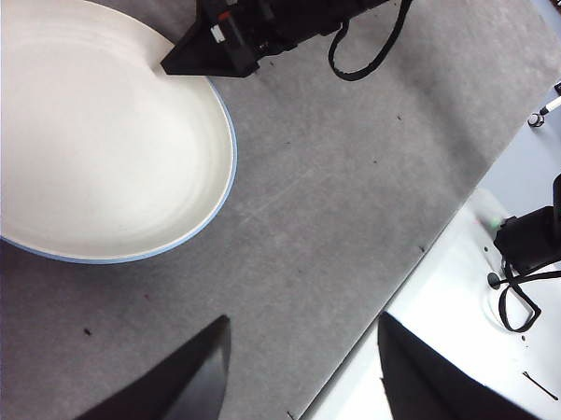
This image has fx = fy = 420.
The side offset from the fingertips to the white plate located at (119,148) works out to 0.136 m to the left.
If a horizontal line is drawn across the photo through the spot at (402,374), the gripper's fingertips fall above it.
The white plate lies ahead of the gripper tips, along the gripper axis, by 0.203 m.
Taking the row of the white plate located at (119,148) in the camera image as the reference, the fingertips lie below it.
